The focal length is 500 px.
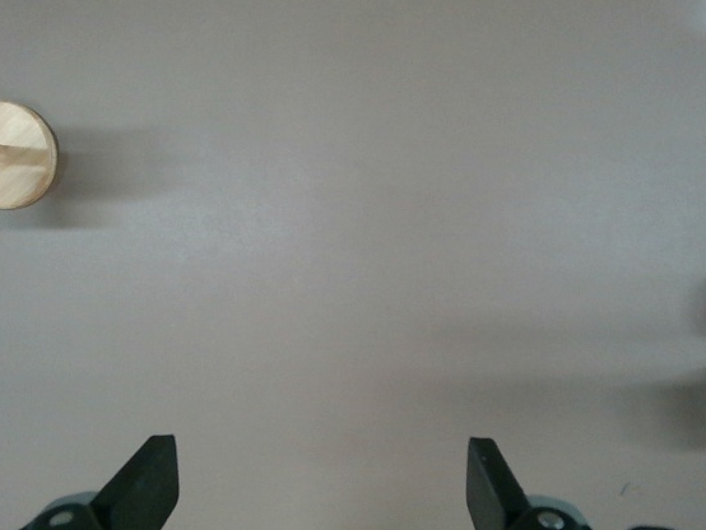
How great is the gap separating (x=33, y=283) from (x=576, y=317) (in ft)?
2.25

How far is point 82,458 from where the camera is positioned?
24.51 inches

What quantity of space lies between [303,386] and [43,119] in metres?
0.47

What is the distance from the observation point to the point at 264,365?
2.031 ft

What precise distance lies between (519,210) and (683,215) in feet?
0.68

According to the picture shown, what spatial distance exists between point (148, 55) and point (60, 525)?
63.0cm

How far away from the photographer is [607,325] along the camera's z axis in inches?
24.26

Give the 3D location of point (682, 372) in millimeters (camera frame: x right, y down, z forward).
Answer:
(418, 137, 616)

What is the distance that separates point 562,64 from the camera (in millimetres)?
611

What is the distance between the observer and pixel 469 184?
0.61 m

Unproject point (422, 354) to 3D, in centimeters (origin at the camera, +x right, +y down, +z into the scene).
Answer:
(8.7, 11.3, 61.8)

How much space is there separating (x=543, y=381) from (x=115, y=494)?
1.942 feet

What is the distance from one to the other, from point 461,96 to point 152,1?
0.40 metres

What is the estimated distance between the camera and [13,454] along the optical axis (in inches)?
24.51

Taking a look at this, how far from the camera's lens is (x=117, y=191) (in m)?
0.62

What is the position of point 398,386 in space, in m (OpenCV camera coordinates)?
(0.057, 0.154, 0.619)

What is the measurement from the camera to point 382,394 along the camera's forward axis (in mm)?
619

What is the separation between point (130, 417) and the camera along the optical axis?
621 millimetres
